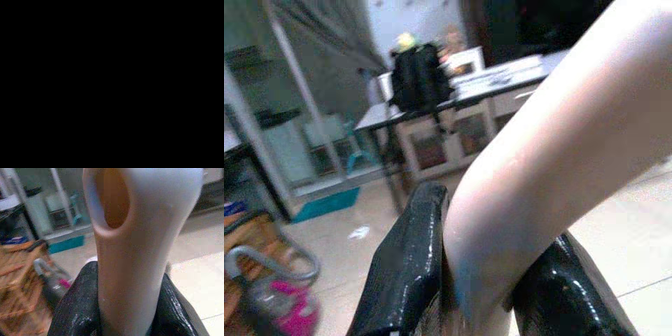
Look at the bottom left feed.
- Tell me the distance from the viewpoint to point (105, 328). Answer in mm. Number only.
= 63
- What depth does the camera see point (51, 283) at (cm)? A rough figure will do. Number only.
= 115
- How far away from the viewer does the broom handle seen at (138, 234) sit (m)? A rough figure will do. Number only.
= 0.05
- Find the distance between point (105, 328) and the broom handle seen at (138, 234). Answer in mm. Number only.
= 36
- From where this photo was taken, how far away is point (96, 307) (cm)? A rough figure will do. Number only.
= 6
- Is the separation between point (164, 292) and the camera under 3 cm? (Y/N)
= N
